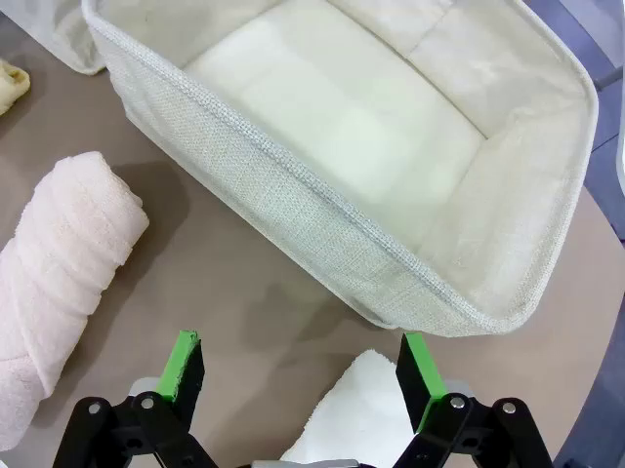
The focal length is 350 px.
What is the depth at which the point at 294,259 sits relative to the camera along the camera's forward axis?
244mm

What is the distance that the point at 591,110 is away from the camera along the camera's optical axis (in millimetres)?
181

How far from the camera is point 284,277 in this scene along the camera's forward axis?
24.7 cm

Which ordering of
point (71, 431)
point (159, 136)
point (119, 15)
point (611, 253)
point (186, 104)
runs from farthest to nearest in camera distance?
point (611, 253) > point (159, 136) > point (119, 15) > point (186, 104) > point (71, 431)

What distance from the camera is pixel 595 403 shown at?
1089mm

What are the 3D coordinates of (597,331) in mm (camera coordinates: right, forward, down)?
(336, 310, 106)

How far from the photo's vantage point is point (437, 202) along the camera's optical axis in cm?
27.5

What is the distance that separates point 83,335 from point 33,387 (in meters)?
0.061

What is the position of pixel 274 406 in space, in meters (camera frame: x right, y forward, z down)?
(-0.027, 0.235, 0.119)

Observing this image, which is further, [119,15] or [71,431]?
[119,15]

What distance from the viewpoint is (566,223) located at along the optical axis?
0.524 ft

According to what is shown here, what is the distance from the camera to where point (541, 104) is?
0.731 feet

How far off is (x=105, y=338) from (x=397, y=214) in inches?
9.31

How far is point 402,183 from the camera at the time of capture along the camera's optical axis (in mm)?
270

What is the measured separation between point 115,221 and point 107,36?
0.334ft

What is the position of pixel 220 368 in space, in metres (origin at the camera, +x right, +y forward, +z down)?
(-0.065, 0.231, 0.089)

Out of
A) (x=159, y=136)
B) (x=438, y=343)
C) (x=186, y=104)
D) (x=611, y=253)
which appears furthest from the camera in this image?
(x=611, y=253)

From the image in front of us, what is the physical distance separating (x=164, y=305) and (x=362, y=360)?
14.1cm

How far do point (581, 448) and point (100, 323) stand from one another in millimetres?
1826

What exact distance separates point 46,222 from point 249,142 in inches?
5.17

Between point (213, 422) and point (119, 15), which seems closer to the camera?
point (119, 15)

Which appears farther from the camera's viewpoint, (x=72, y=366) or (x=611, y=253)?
(x=611, y=253)

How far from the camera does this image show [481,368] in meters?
0.271
